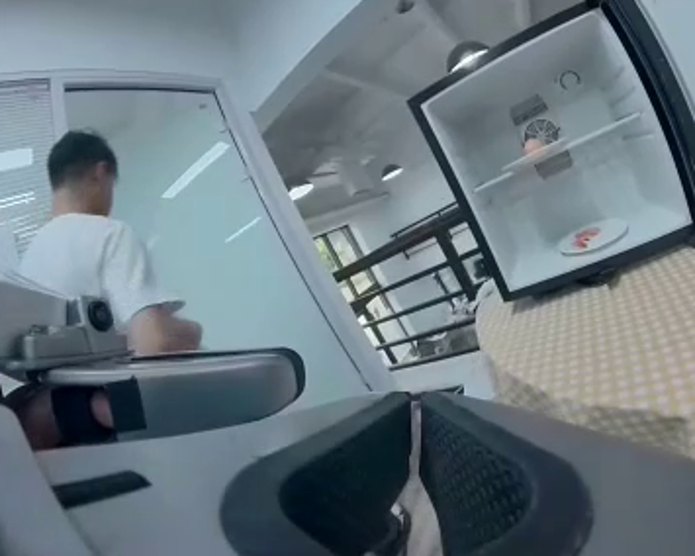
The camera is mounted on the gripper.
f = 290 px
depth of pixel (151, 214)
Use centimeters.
137.5 centimeters
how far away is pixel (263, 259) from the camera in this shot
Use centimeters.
171.5 centimeters
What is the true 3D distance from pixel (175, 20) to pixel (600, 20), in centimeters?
246.8 centimeters
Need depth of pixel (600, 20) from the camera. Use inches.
10.8 inches
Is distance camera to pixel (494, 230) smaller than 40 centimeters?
no
